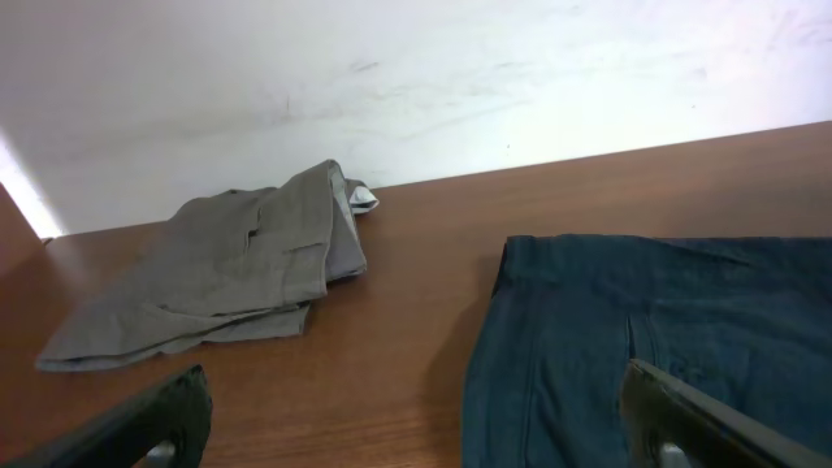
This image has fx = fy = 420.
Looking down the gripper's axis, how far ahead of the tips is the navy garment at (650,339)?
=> Approx. 16.6 centimetres
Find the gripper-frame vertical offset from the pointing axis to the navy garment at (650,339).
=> 12.8 centimetres down
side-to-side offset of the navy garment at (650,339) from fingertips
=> 16.7 centimetres right
